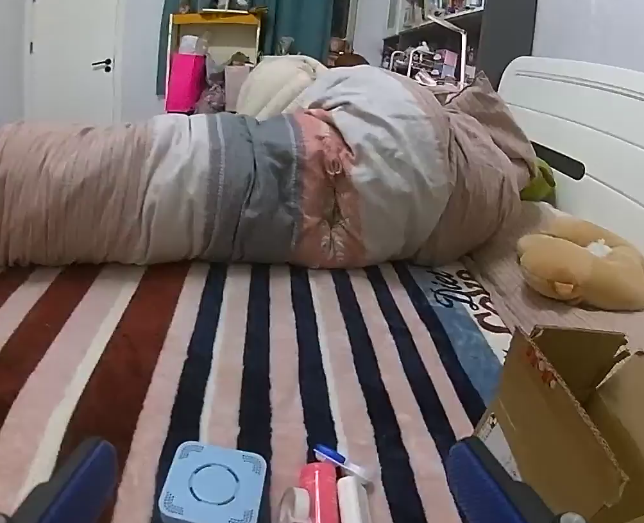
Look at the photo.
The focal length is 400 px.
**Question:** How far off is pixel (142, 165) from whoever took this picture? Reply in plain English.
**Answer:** Depth: 0.55 m.

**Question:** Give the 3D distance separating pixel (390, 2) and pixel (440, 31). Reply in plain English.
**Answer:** roughly 0.96 m

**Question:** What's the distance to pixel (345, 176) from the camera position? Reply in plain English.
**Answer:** The camera is 0.62 m from pixel (345, 176).

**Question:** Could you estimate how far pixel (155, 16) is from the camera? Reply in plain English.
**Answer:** Roughly 2.35 m from the viewpoint.

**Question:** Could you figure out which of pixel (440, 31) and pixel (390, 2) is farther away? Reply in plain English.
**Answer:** Probably pixel (390, 2).

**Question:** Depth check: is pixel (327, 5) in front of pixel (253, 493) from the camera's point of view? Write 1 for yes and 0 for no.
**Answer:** 0

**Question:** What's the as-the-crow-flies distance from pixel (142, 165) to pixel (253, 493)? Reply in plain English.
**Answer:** About 0.49 m.

